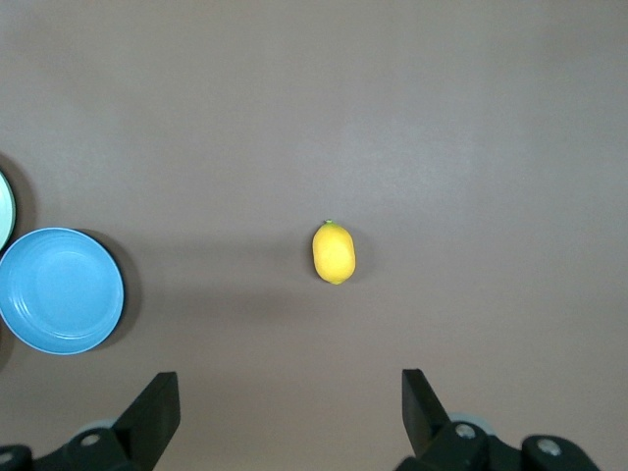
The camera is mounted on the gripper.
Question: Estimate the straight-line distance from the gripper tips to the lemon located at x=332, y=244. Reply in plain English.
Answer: It measures 0.374m.

